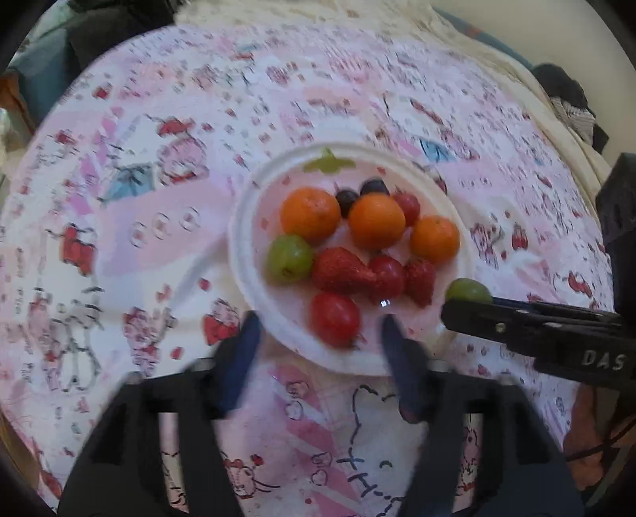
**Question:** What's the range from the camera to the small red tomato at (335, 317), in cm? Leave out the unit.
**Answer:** 14.4

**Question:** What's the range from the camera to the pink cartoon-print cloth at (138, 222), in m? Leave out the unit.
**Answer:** 0.147

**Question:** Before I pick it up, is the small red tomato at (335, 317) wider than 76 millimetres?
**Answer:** No

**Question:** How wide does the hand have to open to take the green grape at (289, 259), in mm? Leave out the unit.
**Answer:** 30

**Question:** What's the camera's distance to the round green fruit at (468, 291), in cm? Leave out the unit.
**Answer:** 12.8

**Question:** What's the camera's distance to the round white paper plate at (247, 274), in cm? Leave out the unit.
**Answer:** 14.6

